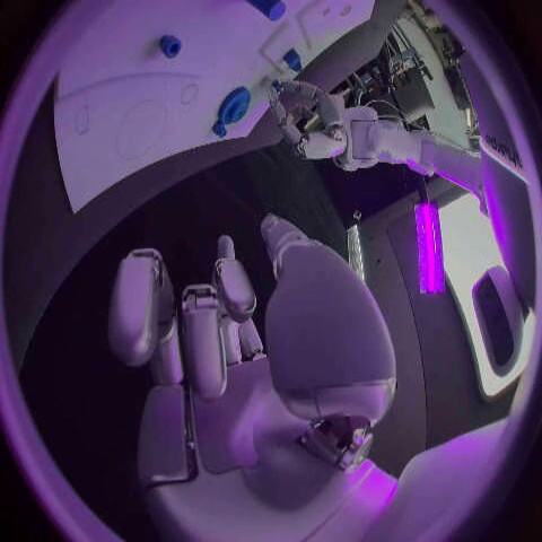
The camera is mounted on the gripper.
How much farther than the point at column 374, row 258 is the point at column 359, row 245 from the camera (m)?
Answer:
0.36 m
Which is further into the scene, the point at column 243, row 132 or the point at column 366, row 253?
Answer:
The point at column 366, row 253
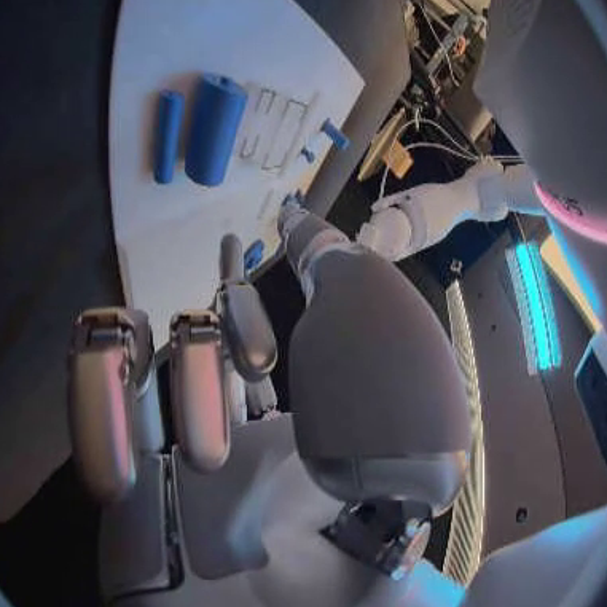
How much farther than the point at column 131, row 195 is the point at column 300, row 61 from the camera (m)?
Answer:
0.05 m
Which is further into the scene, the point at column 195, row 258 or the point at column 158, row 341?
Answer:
The point at column 158, row 341
